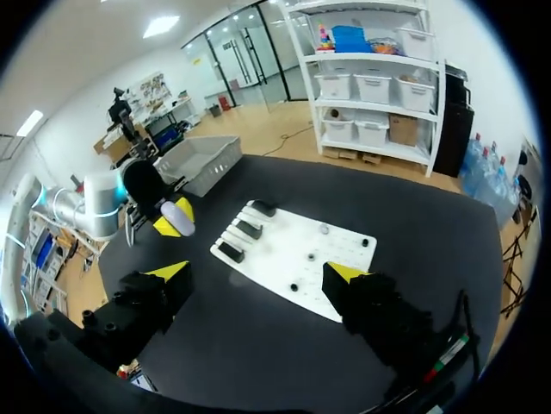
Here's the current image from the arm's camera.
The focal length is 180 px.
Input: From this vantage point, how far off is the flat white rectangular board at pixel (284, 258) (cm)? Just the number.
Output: 31.4
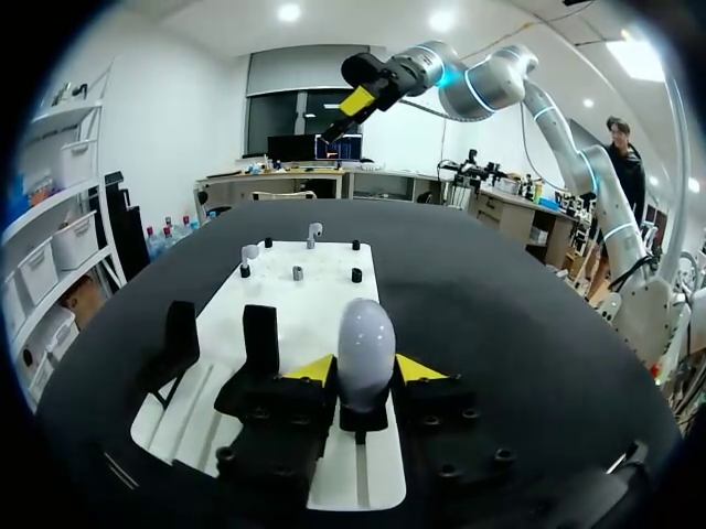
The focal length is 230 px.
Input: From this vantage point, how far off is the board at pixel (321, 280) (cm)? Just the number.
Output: 23.3
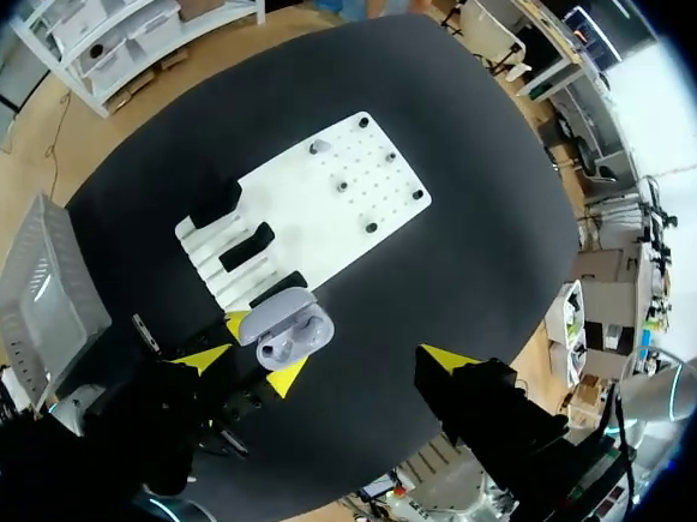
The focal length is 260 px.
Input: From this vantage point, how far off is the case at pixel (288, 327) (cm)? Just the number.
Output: 13.7
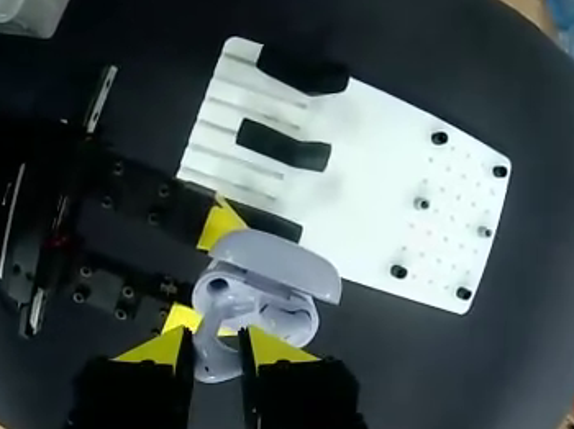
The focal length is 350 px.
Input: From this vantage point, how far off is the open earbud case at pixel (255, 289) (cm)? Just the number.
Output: 12.2
